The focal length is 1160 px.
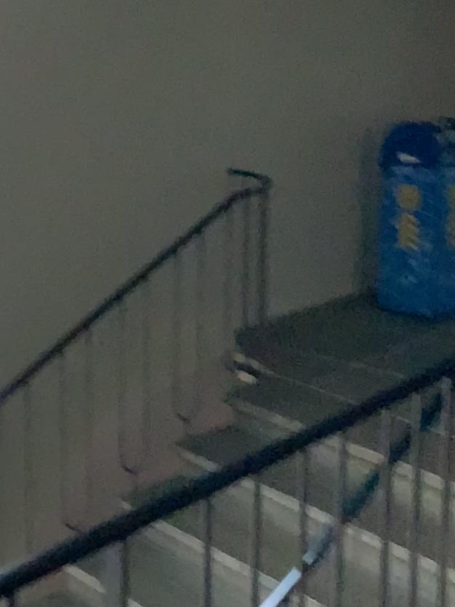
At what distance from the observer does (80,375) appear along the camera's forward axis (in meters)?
4.85

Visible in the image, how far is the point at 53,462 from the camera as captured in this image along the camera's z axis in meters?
4.91

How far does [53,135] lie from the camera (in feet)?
15.8

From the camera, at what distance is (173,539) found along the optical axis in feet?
15.5

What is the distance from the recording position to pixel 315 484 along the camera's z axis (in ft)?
15.4
